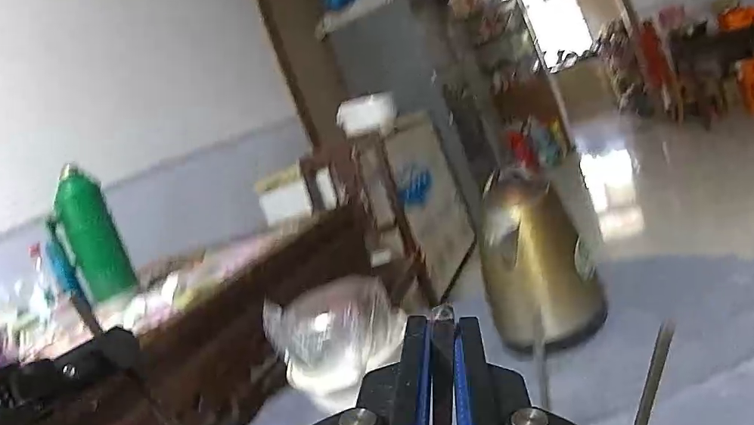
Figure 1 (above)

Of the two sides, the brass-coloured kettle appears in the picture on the right.
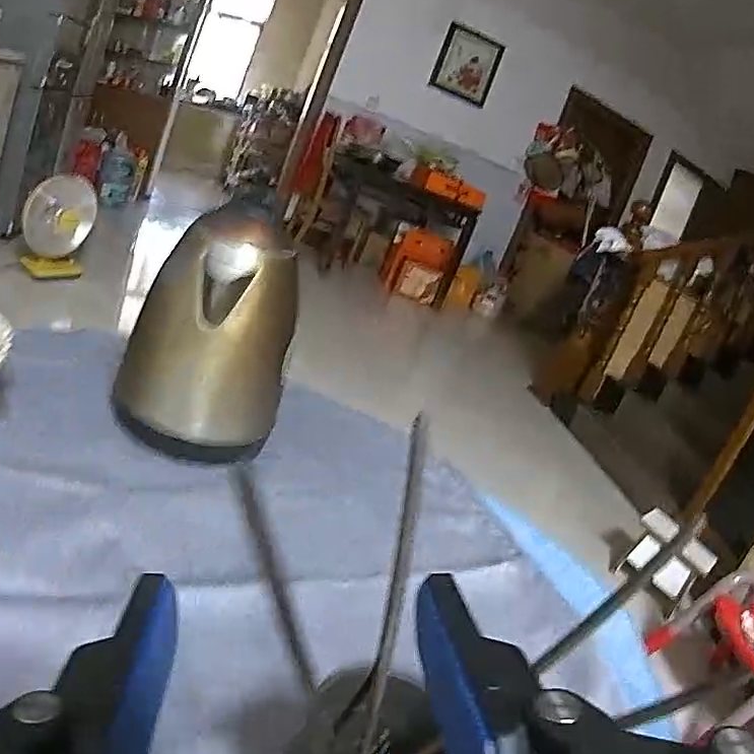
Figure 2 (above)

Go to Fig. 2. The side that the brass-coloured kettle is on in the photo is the left.
